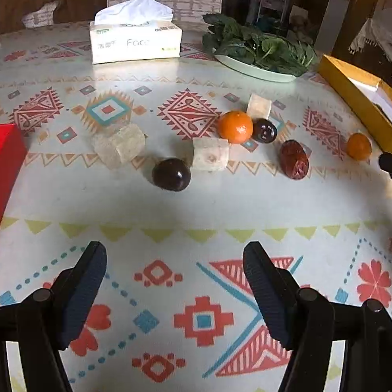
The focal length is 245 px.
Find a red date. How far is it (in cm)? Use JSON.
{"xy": [294, 159], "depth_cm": 20.5}
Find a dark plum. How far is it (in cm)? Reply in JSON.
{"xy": [171, 174], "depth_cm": 17.9}
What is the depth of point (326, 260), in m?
0.166
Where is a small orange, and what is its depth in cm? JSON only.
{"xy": [358, 146], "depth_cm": 23.7}
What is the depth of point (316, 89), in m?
0.371
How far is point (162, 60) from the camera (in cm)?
35.6
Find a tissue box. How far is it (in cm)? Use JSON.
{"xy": [134, 40], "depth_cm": 31.5}
